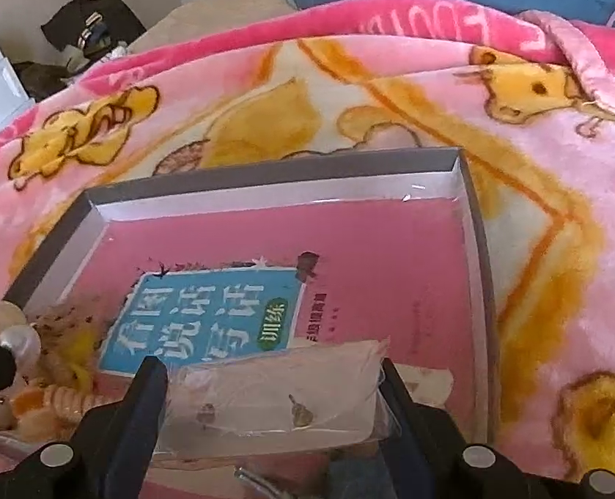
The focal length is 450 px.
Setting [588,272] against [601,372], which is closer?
[601,372]

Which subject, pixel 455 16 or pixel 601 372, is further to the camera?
pixel 455 16

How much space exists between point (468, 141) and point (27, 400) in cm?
34.6

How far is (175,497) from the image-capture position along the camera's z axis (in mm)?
182

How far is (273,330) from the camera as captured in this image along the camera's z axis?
9.56 inches

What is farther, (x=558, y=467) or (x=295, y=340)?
(x=295, y=340)

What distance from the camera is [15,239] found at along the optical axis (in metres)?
0.392

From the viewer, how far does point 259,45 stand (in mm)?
515

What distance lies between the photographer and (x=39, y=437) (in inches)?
7.20

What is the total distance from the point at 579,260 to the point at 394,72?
281 mm

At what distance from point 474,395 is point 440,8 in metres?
0.393

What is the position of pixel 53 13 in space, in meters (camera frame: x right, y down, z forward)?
(-1.287, -1.247, 1.833)

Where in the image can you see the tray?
(481, 245)

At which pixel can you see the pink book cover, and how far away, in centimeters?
(199, 325), 25.7 centimeters

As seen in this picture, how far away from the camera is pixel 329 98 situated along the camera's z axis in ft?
1.410

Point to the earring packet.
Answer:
(272, 398)

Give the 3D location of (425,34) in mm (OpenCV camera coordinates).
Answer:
(130, -230, 432)

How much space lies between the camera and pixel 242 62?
1.700 ft

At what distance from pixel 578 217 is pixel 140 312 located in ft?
0.943

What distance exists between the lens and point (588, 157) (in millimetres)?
276
